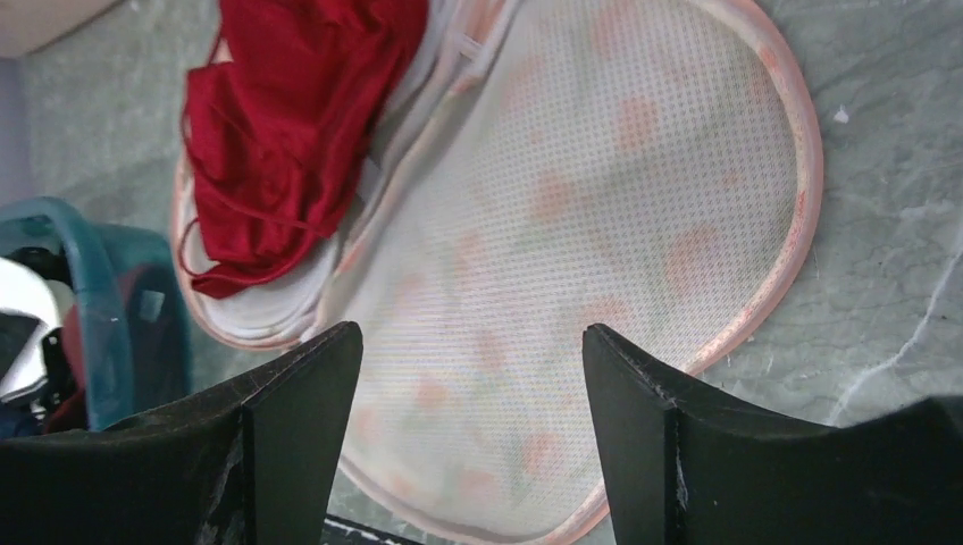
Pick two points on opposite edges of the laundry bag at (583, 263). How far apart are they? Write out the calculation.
Actual span ~ 18.4 cm
Opposite edges: (410, 148), (722, 356)
Span in the image = sqrt((722 - 410)**2 + (356 - 148)**2) = 375 px
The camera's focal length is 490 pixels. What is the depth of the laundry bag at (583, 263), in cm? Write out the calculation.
Distance = focal length * actual span / span in the image = 490 * 18.4 / 375 = 24.0 cm
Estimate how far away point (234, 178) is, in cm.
32.6
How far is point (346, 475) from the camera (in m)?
0.316
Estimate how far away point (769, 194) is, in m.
0.188
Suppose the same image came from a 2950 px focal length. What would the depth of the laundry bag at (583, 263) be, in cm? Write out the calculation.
Distance = focal length * actual span / span in the image = 2950 * 18.4 / 375 = 144.7 cm
